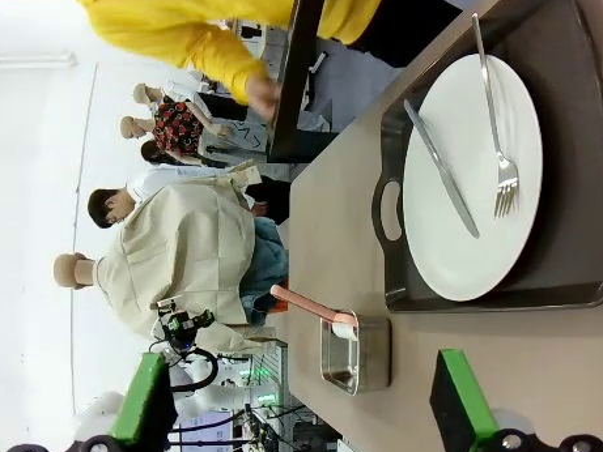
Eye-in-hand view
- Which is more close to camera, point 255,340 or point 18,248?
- That would be point 255,340.
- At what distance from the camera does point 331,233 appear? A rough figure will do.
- 1.0m, roughly.
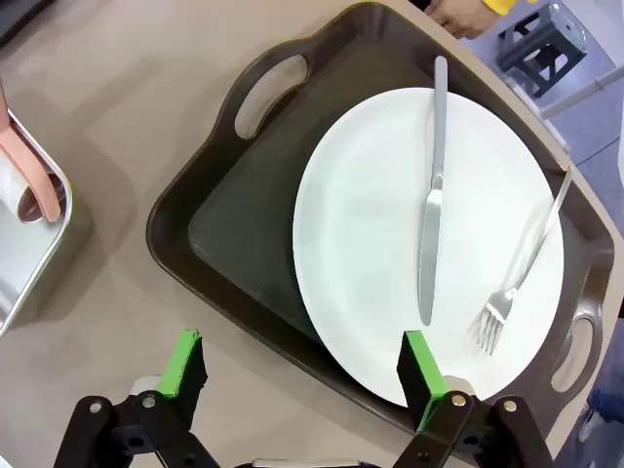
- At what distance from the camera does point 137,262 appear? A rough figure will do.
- 0.2m, roughly.
